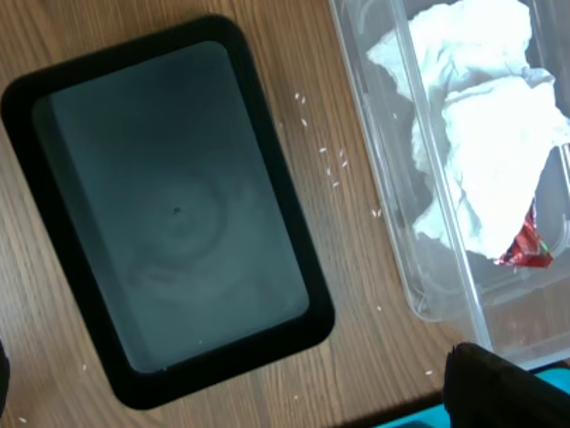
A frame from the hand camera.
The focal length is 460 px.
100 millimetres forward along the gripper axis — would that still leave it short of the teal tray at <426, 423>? Yes.
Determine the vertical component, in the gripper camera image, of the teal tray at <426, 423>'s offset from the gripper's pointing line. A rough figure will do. Move 305 millimetres down.
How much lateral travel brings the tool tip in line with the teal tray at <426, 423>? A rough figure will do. Around 187 millimetres right.
